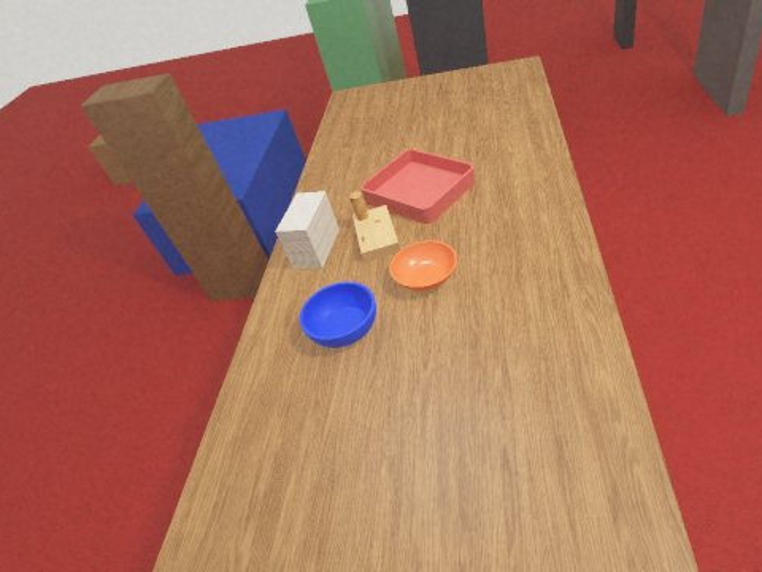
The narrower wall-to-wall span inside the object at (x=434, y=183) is 15.3 cm.
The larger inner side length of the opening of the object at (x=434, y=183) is 17.1 cm.
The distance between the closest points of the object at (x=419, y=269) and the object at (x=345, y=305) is 4.5 cm.
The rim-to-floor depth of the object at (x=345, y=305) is 3.8 cm.
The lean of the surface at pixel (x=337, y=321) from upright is 89°.
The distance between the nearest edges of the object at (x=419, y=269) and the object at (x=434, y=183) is 9.0 cm.
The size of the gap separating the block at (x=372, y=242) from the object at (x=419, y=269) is 3.5 cm.
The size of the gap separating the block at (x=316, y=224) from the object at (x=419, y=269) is 14.4 cm.
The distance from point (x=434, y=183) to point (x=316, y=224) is 27.4 cm.
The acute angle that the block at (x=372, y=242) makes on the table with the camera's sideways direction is 80°.
